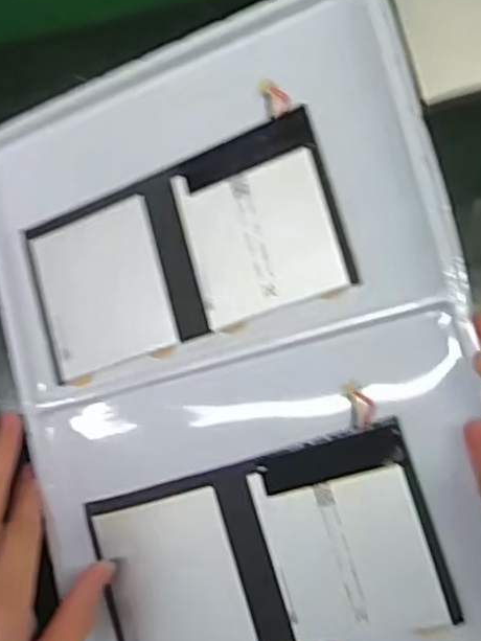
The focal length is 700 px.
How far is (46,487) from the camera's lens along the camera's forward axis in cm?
37.9

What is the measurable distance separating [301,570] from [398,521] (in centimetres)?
5.3

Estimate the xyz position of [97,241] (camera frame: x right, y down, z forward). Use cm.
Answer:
(-7.8, -4.4, 38.4)

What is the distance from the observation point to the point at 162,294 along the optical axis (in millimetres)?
367

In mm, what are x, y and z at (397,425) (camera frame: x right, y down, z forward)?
(71, 47, 319)

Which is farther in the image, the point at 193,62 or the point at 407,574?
the point at 193,62

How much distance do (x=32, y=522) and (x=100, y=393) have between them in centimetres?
7.5

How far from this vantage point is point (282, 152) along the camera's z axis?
34.7 cm

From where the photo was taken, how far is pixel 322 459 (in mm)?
326

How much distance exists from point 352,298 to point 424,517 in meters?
0.10

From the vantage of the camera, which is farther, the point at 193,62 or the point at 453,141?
the point at 453,141

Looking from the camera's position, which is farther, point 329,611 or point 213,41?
point 213,41

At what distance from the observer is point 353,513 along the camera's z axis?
322mm

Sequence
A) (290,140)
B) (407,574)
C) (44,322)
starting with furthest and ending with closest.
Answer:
(44,322)
(290,140)
(407,574)

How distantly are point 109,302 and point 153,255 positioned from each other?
36 mm

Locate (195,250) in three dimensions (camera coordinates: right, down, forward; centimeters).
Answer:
(-2.3, -3.6, 36.1)

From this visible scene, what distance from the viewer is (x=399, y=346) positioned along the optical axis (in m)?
0.33

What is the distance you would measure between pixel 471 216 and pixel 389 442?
0.529ft

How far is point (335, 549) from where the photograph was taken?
0.33m

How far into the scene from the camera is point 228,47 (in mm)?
357

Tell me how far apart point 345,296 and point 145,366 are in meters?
0.11

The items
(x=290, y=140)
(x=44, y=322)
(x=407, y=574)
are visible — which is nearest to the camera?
(x=407, y=574)

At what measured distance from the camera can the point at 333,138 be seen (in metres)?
0.34
